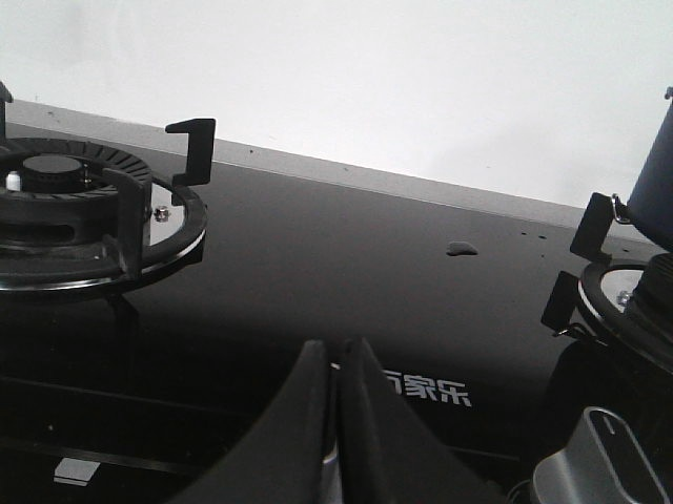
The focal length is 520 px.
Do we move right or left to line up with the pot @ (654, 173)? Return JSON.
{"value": "right"}
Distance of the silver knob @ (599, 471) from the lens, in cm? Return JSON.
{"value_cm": 17.6}
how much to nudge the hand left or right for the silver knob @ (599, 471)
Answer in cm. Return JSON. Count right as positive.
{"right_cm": 8.9}
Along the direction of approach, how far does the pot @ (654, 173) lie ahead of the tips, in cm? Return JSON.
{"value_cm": 20.4}
